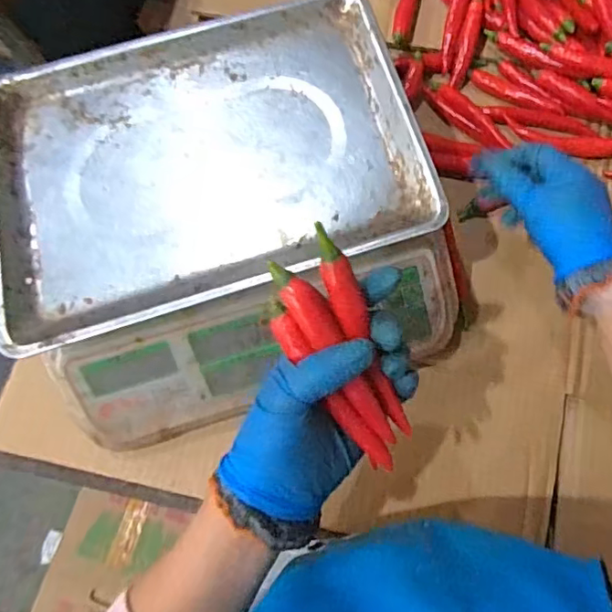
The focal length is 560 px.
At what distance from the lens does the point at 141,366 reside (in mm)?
473

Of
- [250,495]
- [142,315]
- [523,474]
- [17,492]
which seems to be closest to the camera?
[250,495]

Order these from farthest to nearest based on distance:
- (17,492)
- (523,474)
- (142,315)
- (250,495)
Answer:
(17,492), (523,474), (142,315), (250,495)

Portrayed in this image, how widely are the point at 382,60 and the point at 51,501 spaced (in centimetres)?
125.1

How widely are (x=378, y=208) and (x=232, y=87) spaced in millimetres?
170

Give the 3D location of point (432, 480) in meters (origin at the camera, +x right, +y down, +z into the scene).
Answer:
(0.108, 0.144, 0.477)

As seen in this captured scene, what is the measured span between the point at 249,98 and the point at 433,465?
346 mm

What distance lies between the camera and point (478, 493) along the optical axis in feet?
1.535

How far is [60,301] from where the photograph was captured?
0.447 m

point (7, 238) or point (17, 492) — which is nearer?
point (7, 238)

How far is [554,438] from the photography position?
0.468m

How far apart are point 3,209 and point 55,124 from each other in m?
0.084

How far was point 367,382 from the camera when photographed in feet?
1.085

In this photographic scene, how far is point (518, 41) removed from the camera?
0.520 m

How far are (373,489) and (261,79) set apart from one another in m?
0.360

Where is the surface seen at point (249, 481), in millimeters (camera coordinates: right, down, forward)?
(-29, 97, 335)

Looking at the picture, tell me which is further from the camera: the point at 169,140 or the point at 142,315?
the point at 169,140

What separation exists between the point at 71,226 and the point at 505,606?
393 mm

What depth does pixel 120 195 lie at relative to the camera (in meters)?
0.464

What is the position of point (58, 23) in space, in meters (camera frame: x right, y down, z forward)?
(-0.226, -0.262, 0.523)

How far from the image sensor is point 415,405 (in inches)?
19.28

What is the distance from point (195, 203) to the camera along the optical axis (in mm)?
453
